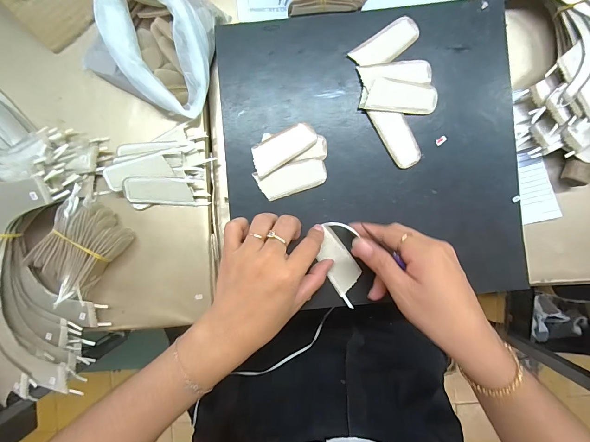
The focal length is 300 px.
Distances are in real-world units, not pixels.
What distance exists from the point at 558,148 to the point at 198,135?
381 millimetres

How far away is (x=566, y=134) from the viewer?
311 millimetres

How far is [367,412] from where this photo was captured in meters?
0.339

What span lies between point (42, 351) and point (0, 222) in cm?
13.4

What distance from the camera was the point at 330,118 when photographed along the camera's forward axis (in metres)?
0.316

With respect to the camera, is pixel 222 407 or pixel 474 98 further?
pixel 222 407

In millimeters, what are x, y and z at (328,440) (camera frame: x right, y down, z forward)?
(35, 235, 325)

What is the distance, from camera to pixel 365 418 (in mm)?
335

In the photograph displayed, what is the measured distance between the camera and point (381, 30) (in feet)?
1.024

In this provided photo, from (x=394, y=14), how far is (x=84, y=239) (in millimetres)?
389

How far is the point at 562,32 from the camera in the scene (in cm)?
31.6

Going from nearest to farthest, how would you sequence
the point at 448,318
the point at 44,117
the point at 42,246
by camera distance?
the point at 448,318 < the point at 42,246 < the point at 44,117

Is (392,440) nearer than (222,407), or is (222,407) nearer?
(392,440)

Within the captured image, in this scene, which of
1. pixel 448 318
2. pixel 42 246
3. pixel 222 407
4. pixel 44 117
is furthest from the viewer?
pixel 222 407

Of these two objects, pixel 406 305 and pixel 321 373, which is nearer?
pixel 406 305

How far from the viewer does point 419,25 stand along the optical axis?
31.2 centimetres

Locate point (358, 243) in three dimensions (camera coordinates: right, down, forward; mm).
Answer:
(55, 20, 263)

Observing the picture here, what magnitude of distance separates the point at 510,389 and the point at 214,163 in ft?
1.111

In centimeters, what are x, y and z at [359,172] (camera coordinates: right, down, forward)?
(6.8, -5.1, 31.7)

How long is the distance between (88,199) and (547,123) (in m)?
0.485

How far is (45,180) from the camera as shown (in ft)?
0.974

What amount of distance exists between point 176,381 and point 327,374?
20.3cm

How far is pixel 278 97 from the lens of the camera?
1.037 feet
